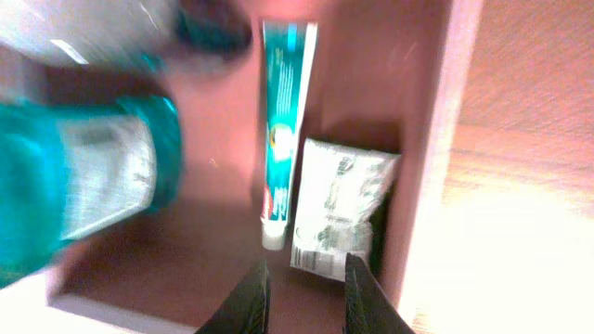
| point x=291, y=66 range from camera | 18.7 centimetres |
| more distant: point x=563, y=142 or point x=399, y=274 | point x=563, y=142 |
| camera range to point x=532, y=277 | 19.5 centimetres |
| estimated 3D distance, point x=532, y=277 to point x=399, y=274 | 13.2 centimetres |
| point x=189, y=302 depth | 18.2 centimetres |
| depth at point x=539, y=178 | 18.2 centimetres |
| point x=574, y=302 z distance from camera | 19.3 centimetres |
